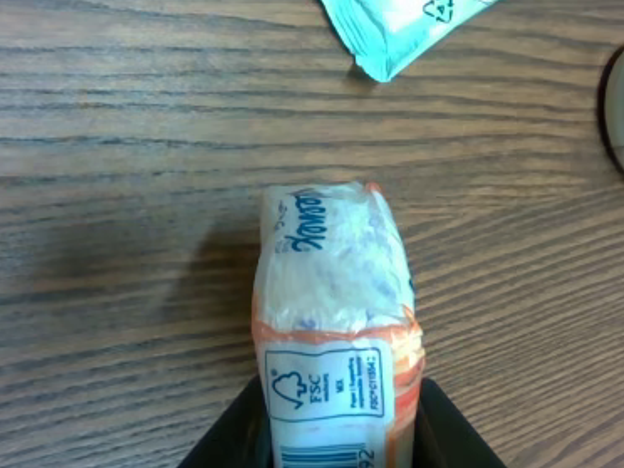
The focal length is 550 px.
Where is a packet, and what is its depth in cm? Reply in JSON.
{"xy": [334, 329], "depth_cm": 7.4}
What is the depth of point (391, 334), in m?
0.076
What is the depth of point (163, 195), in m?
0.147
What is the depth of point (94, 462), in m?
0.138
